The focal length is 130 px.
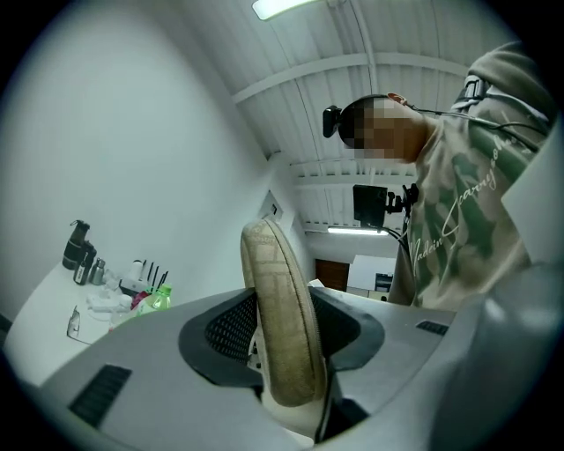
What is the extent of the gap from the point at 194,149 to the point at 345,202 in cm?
255.8

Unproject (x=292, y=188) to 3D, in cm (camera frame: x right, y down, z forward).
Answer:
(18.1, -60.2, 221.1)

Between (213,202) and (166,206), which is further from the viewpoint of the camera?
(213,202)

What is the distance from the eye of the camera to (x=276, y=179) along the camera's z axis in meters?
1.745

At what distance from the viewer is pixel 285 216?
6.695 feet

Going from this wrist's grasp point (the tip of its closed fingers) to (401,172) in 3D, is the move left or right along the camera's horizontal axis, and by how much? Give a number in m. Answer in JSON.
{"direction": "right", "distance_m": 1.729}

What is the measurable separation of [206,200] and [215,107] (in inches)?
38.12

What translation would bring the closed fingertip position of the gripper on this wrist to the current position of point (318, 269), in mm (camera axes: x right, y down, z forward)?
(1651, 2036, 5551)

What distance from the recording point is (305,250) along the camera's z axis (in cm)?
404.9

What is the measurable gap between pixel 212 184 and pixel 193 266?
0.771 metres

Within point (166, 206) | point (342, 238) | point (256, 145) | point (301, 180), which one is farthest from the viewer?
point (342, 238)

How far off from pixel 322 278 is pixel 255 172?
17.838ft

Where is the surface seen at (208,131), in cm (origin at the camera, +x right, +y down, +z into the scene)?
(-68.9, -86.8, 101.9)

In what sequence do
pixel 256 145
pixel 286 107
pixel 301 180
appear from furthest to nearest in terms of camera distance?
1. pixel 301 180
2. pixel 256 145
3. pixel 286 107

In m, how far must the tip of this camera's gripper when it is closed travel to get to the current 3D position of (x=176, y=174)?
1.191

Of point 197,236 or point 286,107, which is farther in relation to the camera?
point 286,107

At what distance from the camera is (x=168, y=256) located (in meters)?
0.832

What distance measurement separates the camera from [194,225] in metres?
1.024

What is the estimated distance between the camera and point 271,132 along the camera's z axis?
1.664 meters

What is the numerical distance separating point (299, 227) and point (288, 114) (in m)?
2.544

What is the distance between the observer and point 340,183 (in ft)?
6.315

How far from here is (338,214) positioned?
2.909 metres

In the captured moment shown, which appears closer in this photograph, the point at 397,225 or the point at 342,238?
the point at 397,225

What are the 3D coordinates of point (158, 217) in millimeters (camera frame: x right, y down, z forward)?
(-889, -45, 759)

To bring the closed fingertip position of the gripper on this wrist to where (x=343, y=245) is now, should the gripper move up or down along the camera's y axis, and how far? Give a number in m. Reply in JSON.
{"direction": "down", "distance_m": 0.575}

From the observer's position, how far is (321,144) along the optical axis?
5.364 feet

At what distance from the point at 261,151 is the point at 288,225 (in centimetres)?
120.1
